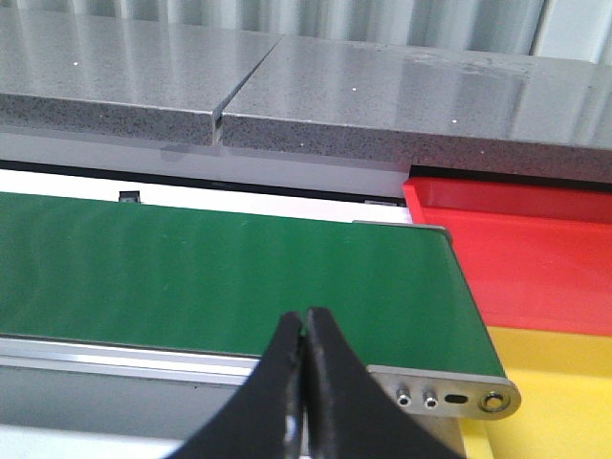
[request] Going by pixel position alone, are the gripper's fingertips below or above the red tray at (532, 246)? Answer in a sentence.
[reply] The gripper's fingertips appear below the red tray at (532, 246) in the picture.
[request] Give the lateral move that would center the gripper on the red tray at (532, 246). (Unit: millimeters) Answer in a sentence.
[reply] I need to move sideways to line up with the red tray, and the move is 234mm to the right.
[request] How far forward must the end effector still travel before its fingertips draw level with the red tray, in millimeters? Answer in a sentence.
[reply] Only counting the approach direction, the red tray is forward of the fingertip plane by 359mm.
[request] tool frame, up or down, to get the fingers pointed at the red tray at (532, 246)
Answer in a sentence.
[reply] For pointing at the red tray at (532, 246), the required vertical shift in gripper coordinates is down.
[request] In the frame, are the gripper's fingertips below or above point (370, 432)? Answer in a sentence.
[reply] In the frame, the gripper's fingertips are above point (370, 432).
